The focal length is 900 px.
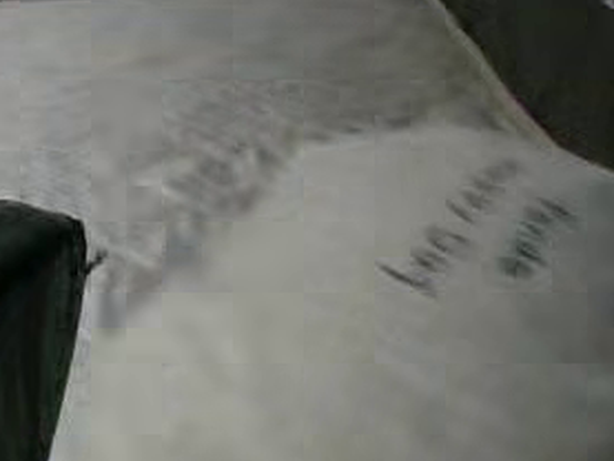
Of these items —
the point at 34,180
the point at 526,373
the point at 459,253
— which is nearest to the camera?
the point at 526,373

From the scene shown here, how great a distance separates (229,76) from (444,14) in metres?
0.320

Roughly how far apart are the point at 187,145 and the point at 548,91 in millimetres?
365

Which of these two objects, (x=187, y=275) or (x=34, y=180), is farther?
(x=34, y=180)

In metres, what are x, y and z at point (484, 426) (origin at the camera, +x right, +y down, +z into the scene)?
(0.073, 0.081, 0.383)

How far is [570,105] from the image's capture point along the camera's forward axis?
2.725 feet

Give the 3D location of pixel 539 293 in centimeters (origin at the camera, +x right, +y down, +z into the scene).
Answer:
(11.6, 3.1, 45.7)

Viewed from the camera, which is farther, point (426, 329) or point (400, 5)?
point (400, 5)

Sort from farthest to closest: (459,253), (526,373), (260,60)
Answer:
(260,60) → (459,253) → (526,373)

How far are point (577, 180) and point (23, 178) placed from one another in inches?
21.88

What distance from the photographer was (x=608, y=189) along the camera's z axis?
55.6 cm

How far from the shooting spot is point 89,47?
46.10 inches

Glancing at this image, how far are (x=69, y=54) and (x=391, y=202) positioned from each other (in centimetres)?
75.4

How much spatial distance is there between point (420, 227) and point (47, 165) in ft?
1.737

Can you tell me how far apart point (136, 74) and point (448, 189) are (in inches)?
25.52

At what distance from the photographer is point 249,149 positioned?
91.5 centimetres

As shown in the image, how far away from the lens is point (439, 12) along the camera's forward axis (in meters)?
1.198

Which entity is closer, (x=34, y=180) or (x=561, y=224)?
(x=561, y=224)

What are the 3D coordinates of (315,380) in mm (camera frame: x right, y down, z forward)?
(4, 64, 397)

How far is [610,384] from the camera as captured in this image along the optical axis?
427 millimetres

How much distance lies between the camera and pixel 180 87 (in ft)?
3.439

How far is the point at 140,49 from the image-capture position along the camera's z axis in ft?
3.786

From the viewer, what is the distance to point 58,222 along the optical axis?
0.324 ft
